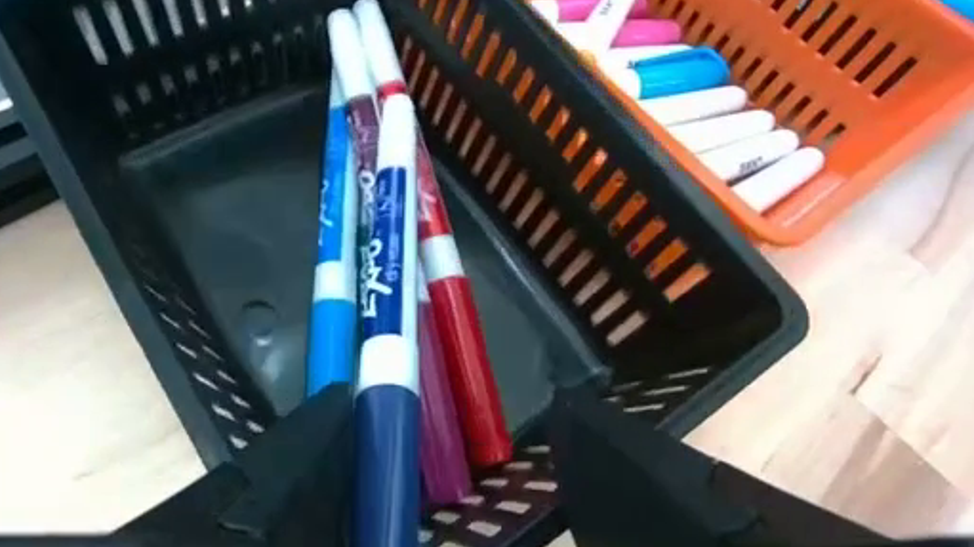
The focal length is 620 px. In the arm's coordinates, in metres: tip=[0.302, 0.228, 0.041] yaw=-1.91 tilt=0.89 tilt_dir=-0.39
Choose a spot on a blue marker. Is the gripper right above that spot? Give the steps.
Blue marker: at (384, 504)
Where the gripper would land: (438, 461)
Offset right in the image ~ -0.013 m
Offset up in the image ~ -0.017 m
Image right, in the arm's axes = (cos(yaw), sin(yaw)) = (cos(-1.91), sin(-1.91)) = (-0.333, -0.943)
Image up, in the arm's axes = (-sin(yaw), cos(yaw)) = (0.943, -0.333)
Move = offset right * image right + offset up * image up = -0.013 * (-0.333, -0.943) + (-0.017) * (0.943, -0.333) = (-0.012, 0.018) m
New position = tip + move = (0.302, 0.228) + (-0.012, 0.018) = (0.290, 0.246) m
Length of the move = sqrt((-0.012)**2 + 0.018**2) = 0.022 m
Lined up (within 0.02 m)? 0.022 >= 0.02, so no
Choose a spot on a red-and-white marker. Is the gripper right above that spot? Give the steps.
Red-and-white marker: at (490, 445)
Where the gripper would land: (438, 461)
Offset right in the image ~ 0.013 m
Offset up in the image ~ 0.006 m
Image right, in the arm's axes = (cos(yaw), sin(yaw)) = (cos(-1.91), sin(-1.91)) = (-0.333, -0.943)
Image up, in the arm's axes = (-sin(yaw), cos(yaw)) = (0.943, -0.333)
Move = offset right * image right + offset up * image up = 0.013 * (-0.333, -0.943) + 0.006 * (0.943, -0.333) = (0.001, -0.014) m
New position = tip + move = (0.302, 0.228) + (0.001, -0.014) = (0.303, 0.214) m
Length of the move = sqrt(0.001**2 + (-0.014)**2) = 0.014 m
Lined up (within 0.02 m)? 0.014 < 0.02, so yes
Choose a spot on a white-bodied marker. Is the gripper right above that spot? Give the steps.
White-bodied marker: at (765, 187)
Where the gripper would land: (438, 461)
Offset right in the image ~ 0.108 m
Offset up in the image ~ 0.092 m
Image right, in the arm's axes = (cos(yaw), sin(yaw)) = (cos(-1.91), sin(-1.91)) = (-0.333, -0.943)
Image up, in the arm's axes = (-sin(yaw), cos(yaw)) = (0.943, -0.333)
Move = offset right * image right + offset up * image up = 0.108 * (-0.333, -0.943) + 0.092 * (0.943, -0.333) = (0.051, -0.132) m
New position = tip + move = (0.302, 0.228) + (0.051, -0.132) = (0.353, 0.096) m
Length of the move = sqrt(0.051**2 + (-0.132)**2) = 0.142 m
Lined up (within 0.02 m)? 0.142 >= 0.02, so no
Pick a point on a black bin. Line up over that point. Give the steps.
Black bin: at (159, 52)
Where the gripper would land: (438, 461)
Offset right in the image ~ -0.076 m
Offset up in the image ~ 0.106 m
Image right, in the arm's axes = (cos(yaw), sin(yaw)) = (cos(-1.91), sin(-1.91)) = (-0.333, -0.943)
Image up, in the arm's axes = (-sin(yaw), cos(yaw)) = (0.943, -0.333)
Move = offset right * image right + offset up * image up = -0.076 * (-0.333, -0.943) + 0.106 * (0.943, -0.333) = (0.125, 0.036) m
New position = tip + move = (0.302, 0.228) + (0.125, 0.036) = (0.427, 0.264) m
Length of the move = sqrt(0.125**2 + 0.036**2) = 0.130 m
Already lined up (within 0.02 m)? 0.130 >= 0.02, so no
